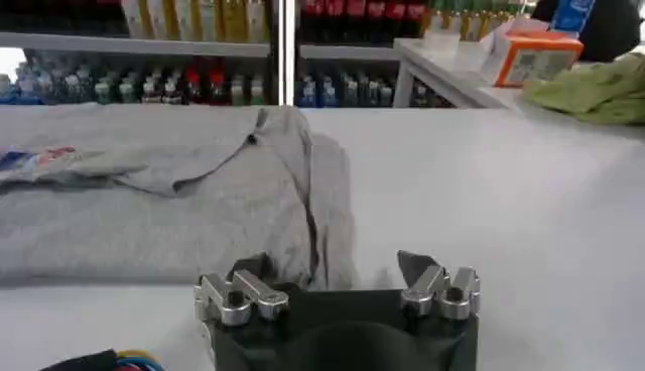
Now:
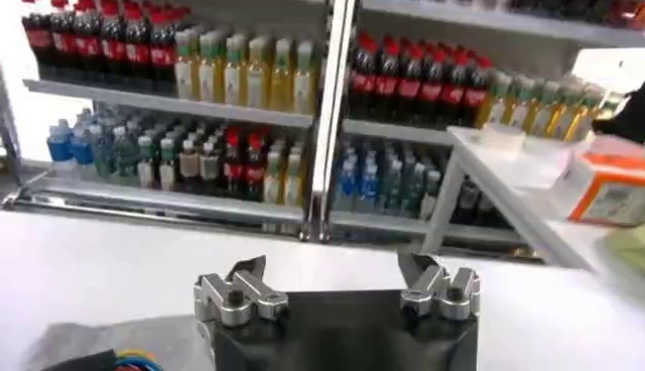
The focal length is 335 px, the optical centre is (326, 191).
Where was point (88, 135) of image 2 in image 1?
[38, 88]
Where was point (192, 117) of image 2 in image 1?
[146, 61]
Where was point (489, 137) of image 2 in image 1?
[431, 42]
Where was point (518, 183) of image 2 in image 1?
[457, 69]
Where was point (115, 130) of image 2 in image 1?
[66, 80]
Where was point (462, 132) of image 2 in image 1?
[407, 41]
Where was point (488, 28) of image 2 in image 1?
out of view
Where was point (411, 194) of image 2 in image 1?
hidden
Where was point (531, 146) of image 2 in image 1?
[467, 48]
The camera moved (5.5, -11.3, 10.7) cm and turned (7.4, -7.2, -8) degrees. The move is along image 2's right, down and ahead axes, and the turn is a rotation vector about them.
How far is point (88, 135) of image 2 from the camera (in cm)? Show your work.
Match in image 1: (38, 88)
Lens distortion: small
With the camera's turn undone = (38, 88) rotated by (-7.4, 7.2, 8) degrees = (124, 109)
Disparity in x = 124 - 88 = 36 px
Pixels from centre = 124 - 326 = -202 px
Depth = (focal length * move right - pixels from centre * move ahead) / disparity = (335 * 5.5 - (-202) * 10.7) / 36 = (1842.5 - (-2161.4)) / 36 = 4003.9 / 36 = 111.2 cm
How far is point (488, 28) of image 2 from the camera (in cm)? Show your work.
Match in image 1: out of view, so can't triangulate
Depth ≈ 124.9 cm
